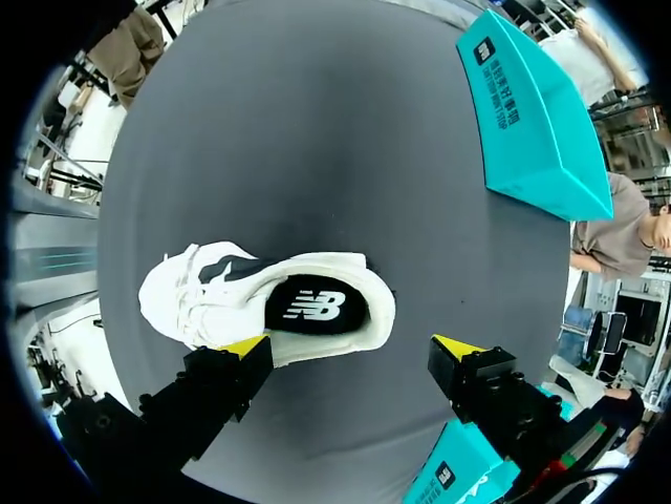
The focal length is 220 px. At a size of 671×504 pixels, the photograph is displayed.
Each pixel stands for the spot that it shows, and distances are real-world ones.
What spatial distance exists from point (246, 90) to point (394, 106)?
211mm

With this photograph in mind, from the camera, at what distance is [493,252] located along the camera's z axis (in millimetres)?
282

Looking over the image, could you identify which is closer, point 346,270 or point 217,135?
point 346,270

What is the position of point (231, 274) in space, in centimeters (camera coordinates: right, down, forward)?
(-10.0, 1.3, 16.2)

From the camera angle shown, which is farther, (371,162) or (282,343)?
(371,162)

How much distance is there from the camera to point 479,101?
25.3 cm

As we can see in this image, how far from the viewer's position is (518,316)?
299 mm

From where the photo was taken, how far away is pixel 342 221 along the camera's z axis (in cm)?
24.7

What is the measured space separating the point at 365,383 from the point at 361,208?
0.225 metres

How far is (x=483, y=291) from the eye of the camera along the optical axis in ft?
0.924

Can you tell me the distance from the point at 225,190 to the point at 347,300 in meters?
0.191

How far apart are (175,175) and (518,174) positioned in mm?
450

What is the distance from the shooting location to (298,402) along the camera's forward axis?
248 millimetres

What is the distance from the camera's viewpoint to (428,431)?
0.284m

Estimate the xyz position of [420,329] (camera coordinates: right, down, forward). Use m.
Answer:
(0.090, 0.092, 0.268)

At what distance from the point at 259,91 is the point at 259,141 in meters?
0.087

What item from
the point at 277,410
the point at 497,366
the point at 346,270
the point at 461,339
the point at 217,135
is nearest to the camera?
the point at 497,366

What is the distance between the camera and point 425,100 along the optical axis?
25.6 centimetres

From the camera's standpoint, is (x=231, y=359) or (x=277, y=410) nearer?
(x=231, y=359)

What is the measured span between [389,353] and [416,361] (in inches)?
1.79

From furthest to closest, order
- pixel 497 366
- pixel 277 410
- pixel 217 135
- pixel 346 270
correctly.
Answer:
pixel 277 410 > pixel 217 135 > pixel 346 270 > pixel 497 366

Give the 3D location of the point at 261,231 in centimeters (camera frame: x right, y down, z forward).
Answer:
(-10.2, -3.0, 23.3)

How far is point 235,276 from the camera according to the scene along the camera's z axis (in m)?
0.159
